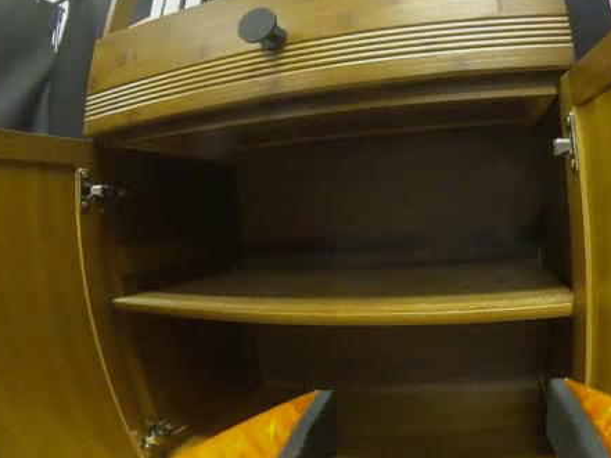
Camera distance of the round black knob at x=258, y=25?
40.4 centimetres.
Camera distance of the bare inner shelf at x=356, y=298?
50.4 centimetres.
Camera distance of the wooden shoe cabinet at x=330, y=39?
41.7 centimetres.
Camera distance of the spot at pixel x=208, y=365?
77.2 centimetres.
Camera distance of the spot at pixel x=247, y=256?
87.3 centimetres.
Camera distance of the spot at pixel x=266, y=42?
43.1 centimetres.
